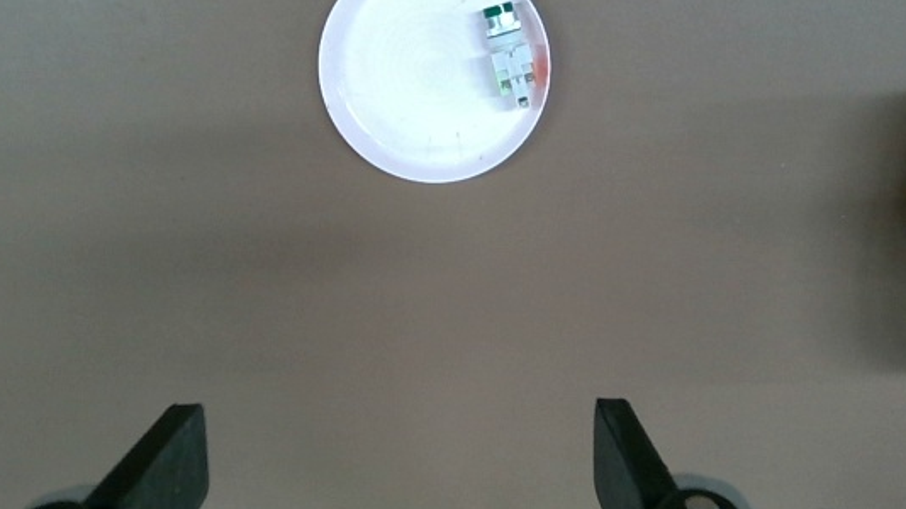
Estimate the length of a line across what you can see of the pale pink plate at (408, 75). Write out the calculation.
True span ≈ 18.7 cm
Opposite edges: (318, 67), (550, 67)
Span in pixels = 550 - 318 = 232 px
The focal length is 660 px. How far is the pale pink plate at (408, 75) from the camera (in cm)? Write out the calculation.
Depth = focal length · true span / span in pixels = 660 · 18.7 / 232 = 53.2 cm
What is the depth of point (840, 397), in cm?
59.4
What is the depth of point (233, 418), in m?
0.621
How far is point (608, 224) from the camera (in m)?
0.563
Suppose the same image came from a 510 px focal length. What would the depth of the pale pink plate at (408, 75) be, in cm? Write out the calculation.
Depth = focal length · true span / span in pixels = 510 · 18.7 / 232 = 41.1 cm
